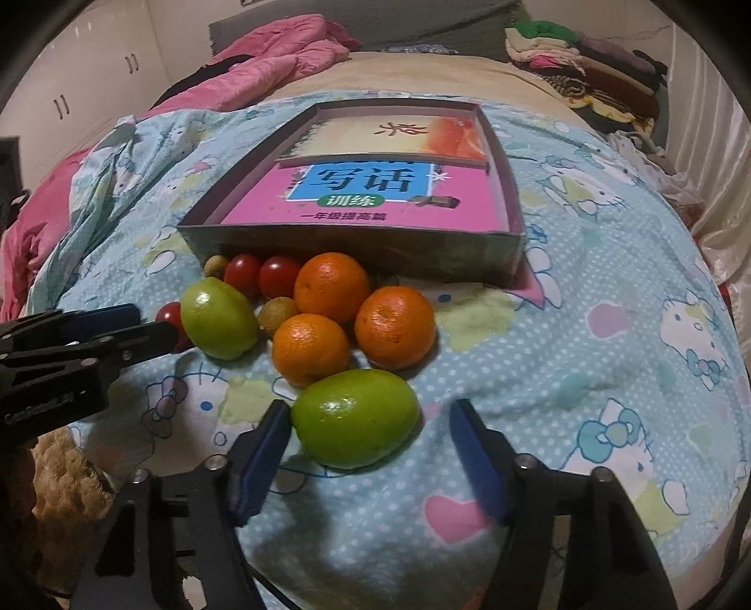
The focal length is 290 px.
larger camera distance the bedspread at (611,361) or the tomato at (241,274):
The tomato
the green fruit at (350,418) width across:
5.0 centimetres
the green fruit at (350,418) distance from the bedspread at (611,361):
13.9 centimetres
